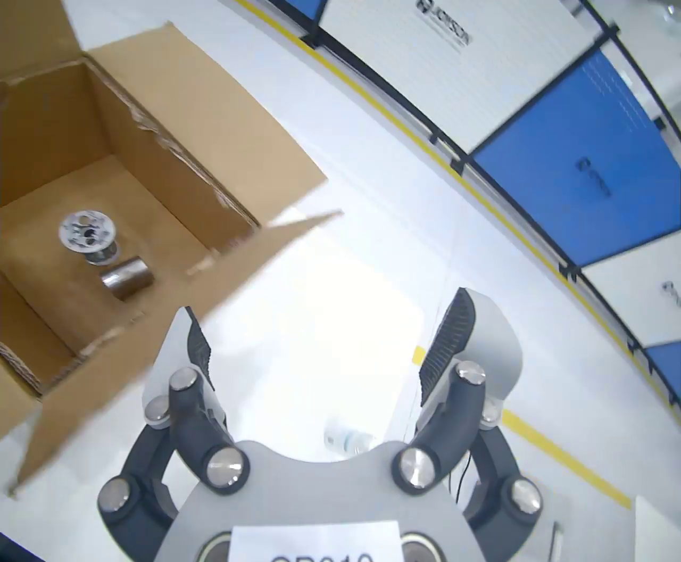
Guess how far the spot at (581, 130) is from the lens.
1.52 m.
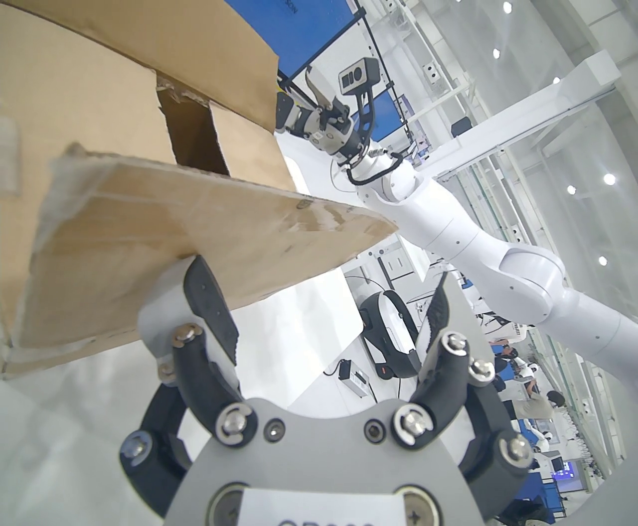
Guess how far the spot at (479, 16) is from the lens.
4.31 m.
